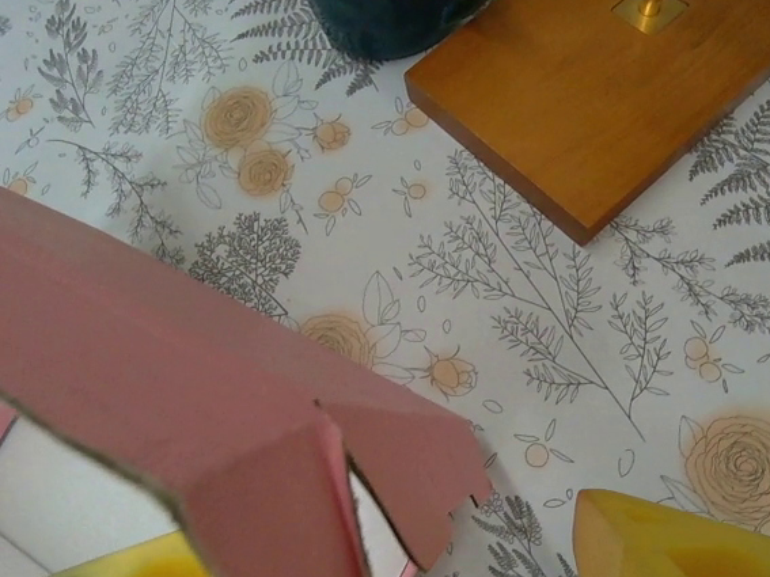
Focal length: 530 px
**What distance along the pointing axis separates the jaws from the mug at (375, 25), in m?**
0.222 m

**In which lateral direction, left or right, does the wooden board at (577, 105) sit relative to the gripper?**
Right

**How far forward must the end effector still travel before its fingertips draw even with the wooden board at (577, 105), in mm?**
184 mm

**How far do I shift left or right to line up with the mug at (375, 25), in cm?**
Left: 3.0 cm

